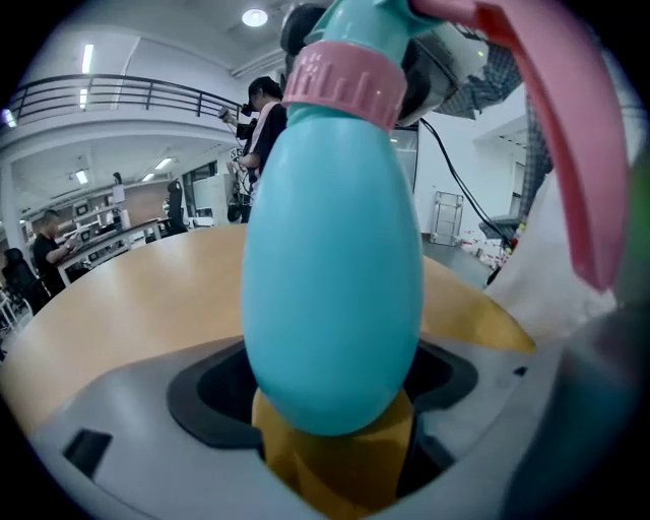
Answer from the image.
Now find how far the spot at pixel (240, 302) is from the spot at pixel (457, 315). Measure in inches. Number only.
9.8

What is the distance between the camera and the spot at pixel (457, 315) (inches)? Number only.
5.3

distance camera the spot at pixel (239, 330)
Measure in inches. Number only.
5.1

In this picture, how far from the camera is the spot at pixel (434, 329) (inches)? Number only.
4.8

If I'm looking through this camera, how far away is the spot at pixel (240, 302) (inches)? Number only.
6.5

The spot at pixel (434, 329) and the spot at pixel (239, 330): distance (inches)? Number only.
7.4

